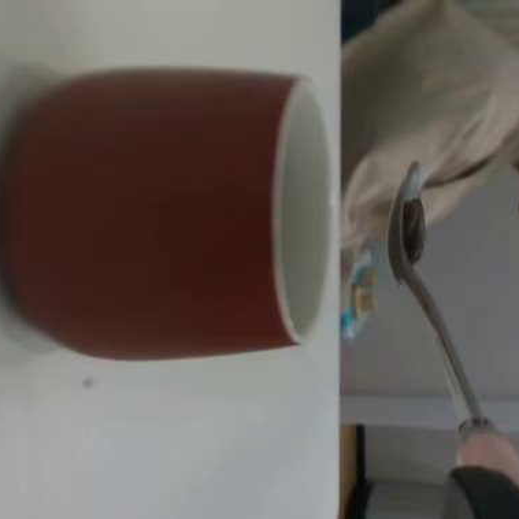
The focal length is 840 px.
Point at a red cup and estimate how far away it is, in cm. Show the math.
Pixel: (162, 211)
Endpoints: (162, 70), (162, 359)
Apparent span = 359 - 70 = 289 px
Real span ≈ 8.4 cm
Depth = focal length · real span / apparent span = 840 · 8.4 / 289 = 24.4 cm
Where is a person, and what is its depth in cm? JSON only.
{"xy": [448, 122], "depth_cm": 95.3}
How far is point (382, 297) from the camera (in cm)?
164.8
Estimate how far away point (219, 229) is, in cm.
21.9
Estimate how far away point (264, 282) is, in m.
0.222
